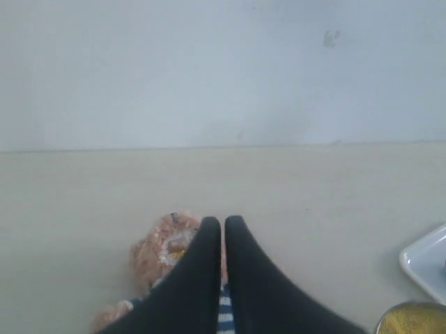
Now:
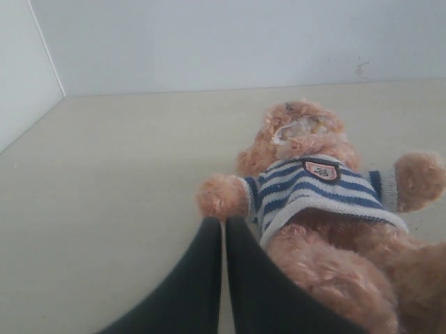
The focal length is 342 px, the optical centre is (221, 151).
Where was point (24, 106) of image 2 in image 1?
out of view
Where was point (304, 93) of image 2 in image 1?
[194, 157]
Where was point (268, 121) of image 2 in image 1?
[157, 235]
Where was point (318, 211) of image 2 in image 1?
out of view
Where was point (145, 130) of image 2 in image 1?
[34, 205]
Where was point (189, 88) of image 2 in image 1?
[81, 146]
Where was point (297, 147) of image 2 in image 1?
hidden
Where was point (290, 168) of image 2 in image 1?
hidden
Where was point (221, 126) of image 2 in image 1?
[115, 199]
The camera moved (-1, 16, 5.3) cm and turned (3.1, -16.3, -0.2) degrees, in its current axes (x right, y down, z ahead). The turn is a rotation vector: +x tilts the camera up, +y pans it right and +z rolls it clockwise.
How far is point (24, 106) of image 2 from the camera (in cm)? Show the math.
Match in image 1: out of view, so can't triangulate
Depth: about 63.0 cm
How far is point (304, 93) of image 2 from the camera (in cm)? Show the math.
Match in image 1: (194, 157)
Lens distortion: small
Corrected for the turn = (194, 157) rotated by (-3.1, 16.3, 0.2) degrees = (292, 176)
Parallax in y = 176 - 93 = 83 px
Pixels from centre = 176 - 151 = 25 px
Depth = (focal length * move down - pixels from centre * move ahead) / parallax = (342 * 16 - 25 * 5.3) / 83 = (5472 - 132.5) / 83 = 5339.5 / 83 = 64.3 cm
